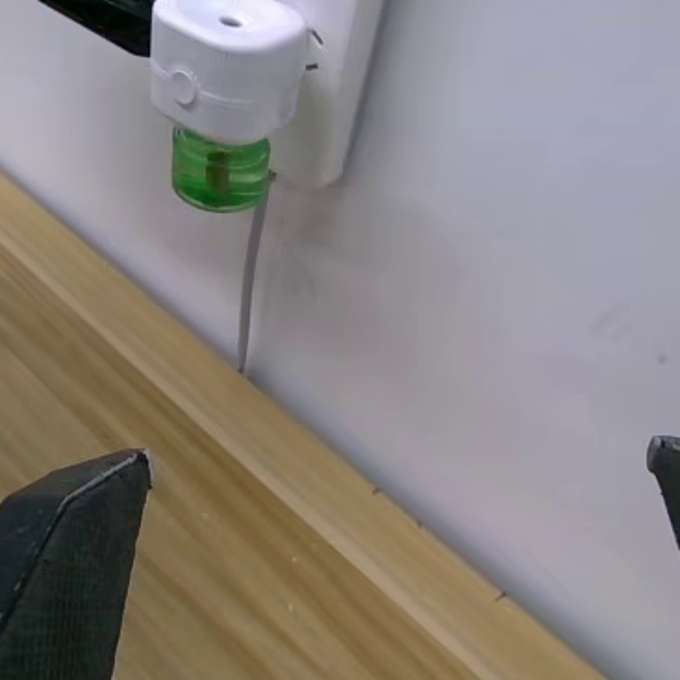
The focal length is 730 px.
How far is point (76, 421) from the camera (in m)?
0.455
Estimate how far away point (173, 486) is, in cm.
42.9
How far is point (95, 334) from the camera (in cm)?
51.3
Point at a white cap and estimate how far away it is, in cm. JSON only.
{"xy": [228, 43], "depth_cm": 25.5}
